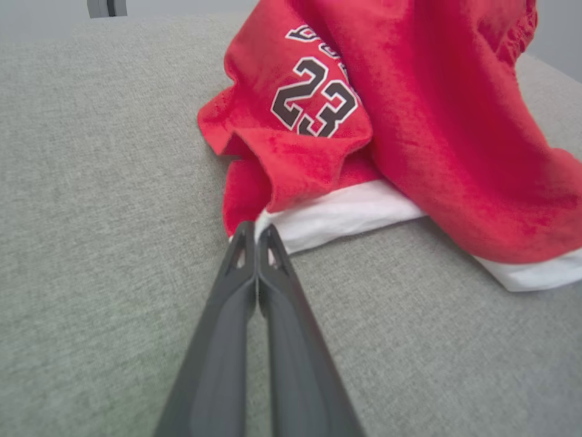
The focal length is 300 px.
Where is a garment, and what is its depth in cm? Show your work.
Position in the image: (371, 113)
Endpoints: (210, 145), (548, 145)
Size in pixels = 548 - 210 = 338 px
Physical size ≈ 14.5 cm
Depth = focal length * physical size / size in pixels = 300 * 14.5 / 338 = 12.9 cm
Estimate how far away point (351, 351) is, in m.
0.11
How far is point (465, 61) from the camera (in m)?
0.12
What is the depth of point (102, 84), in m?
0.18
